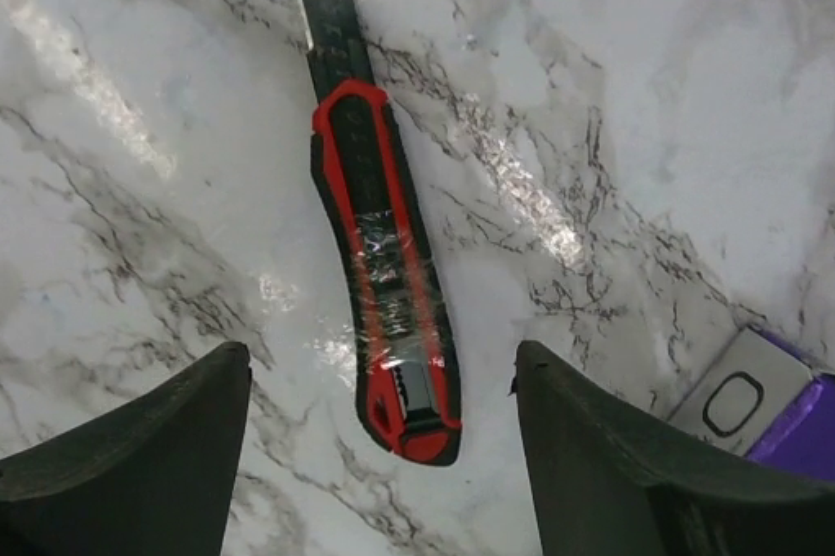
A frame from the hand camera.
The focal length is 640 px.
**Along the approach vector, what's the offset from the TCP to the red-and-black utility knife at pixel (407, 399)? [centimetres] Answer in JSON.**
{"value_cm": 3.6}

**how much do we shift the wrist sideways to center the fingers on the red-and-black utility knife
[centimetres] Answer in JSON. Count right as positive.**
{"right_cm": 0.7}

